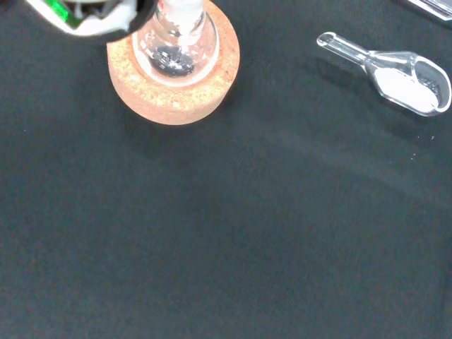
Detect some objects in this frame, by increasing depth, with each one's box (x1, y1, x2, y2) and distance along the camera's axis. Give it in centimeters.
clear glass flask: [132, 0, 220, 87], 23.9 cm
round cork ring: [107, 1, 240, 125], 24.8 cm
clear glass weighing funnel: [317, 32, 452, 117], 31.4 cm
white powder: [374, 68, 439, 113], 31.5 cm

